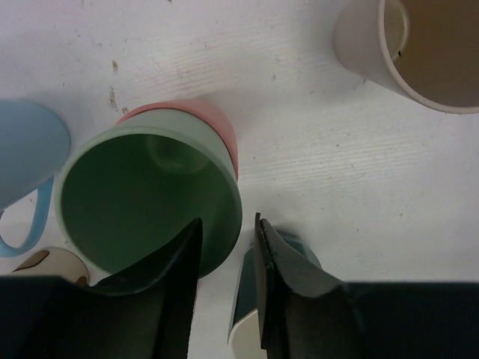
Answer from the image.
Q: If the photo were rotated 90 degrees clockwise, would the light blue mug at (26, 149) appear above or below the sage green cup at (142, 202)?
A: above
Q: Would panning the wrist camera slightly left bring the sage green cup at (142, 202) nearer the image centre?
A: yes
